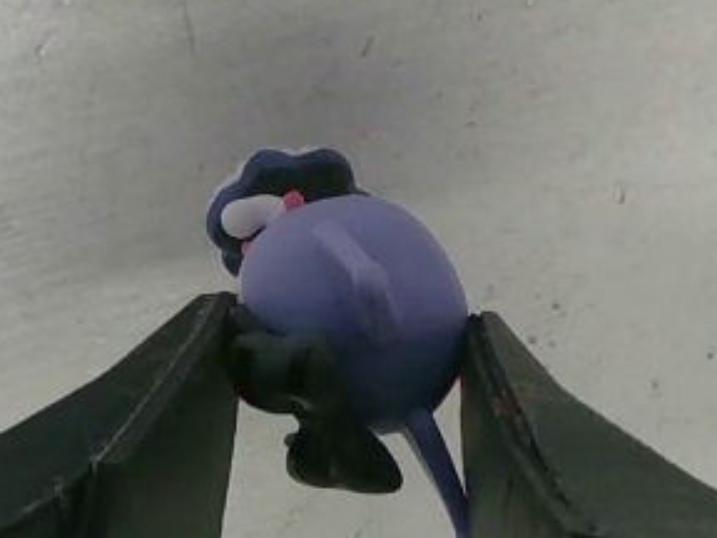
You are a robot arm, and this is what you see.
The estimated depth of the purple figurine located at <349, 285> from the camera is 13.3 centimetres.
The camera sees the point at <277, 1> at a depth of 19.1 centimetres.
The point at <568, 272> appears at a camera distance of 23.0 centimetres.
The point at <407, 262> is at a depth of 13.8 centimetres.
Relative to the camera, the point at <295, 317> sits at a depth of 13.6 centimetres.
